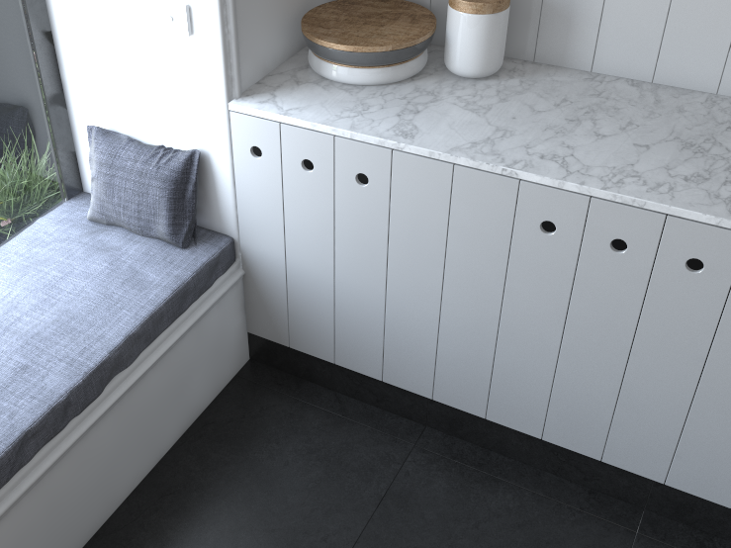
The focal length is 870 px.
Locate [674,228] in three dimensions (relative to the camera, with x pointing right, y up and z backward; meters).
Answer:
(0.63, 0.09, -1.86)

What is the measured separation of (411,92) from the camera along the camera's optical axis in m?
2.25

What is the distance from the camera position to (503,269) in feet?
6.91

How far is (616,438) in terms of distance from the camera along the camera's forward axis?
7.34ft

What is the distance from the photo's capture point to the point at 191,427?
2505 millimetres

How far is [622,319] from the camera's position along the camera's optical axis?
80.2 inches

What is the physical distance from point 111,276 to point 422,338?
2.78 ft

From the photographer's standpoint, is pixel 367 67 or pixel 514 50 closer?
pixel 367 67

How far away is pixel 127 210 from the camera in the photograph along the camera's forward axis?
2.41 m

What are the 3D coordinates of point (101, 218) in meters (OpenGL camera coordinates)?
(-0.76, 0.16, -2.47)

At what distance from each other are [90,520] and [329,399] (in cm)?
78

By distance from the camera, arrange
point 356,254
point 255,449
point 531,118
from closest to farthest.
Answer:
point 531,118 < point 356,254 < point 255,449

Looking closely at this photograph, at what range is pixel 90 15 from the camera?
226cm

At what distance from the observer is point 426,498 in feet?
7.67

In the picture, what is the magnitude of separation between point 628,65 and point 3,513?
185cm

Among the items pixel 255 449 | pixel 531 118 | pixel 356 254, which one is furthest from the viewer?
pixel 255 449

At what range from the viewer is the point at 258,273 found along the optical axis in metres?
2.50

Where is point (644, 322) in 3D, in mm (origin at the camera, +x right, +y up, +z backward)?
(615, -108, -2016)

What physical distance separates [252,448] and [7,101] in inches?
46.3

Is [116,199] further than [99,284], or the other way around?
[116,199]

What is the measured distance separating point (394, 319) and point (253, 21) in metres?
0.86

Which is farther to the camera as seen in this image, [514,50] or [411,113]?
[514,50]

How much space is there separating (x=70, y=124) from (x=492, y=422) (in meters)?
1.49
